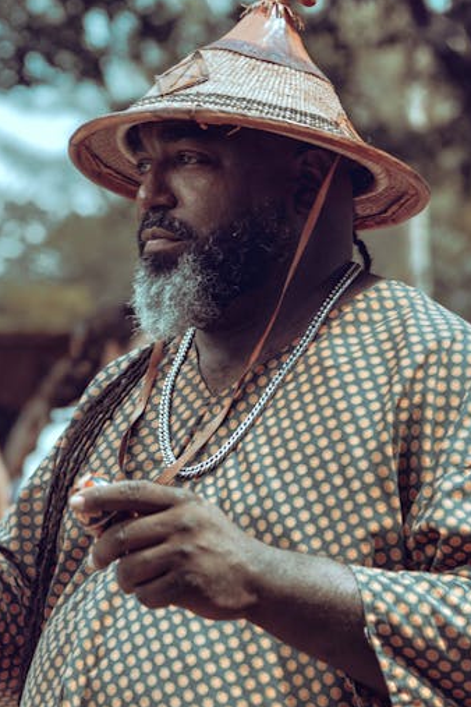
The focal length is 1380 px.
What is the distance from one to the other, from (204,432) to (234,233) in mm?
382

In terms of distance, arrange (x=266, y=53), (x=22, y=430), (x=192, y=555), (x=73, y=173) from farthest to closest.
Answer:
(x=73, y=173) → (x=22, y=430) → (x=266, y=53) → (x=192, y=555)

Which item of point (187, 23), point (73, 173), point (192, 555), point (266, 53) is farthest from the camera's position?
point (73, 173)

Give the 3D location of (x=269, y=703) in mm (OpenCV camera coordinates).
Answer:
(51, 524, 2061)

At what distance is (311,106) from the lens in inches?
98.6

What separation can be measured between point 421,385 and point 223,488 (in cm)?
37

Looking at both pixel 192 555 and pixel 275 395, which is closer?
pixel 192 555

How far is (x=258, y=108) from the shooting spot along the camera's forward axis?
2438 millimetres

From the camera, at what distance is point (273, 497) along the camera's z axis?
2.20 meters

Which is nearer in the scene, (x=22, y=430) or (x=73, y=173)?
(x=22, y=430)

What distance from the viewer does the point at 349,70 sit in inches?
475

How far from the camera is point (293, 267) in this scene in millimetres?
2510

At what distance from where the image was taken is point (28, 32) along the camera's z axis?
10.6m

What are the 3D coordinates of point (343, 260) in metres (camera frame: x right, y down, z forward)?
(0.20, -0.18, 2.62)

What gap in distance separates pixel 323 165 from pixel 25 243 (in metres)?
43.6

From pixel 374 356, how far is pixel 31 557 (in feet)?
2.64

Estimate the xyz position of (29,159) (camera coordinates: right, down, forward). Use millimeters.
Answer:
(-6560, -6179, 44295)

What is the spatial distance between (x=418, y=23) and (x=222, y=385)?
804 centimetres

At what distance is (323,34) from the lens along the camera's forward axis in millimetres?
11682

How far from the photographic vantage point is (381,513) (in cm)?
213

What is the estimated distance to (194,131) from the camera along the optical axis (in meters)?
2.53

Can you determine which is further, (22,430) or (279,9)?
(22,430)

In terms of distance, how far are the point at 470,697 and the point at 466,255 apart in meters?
35.7
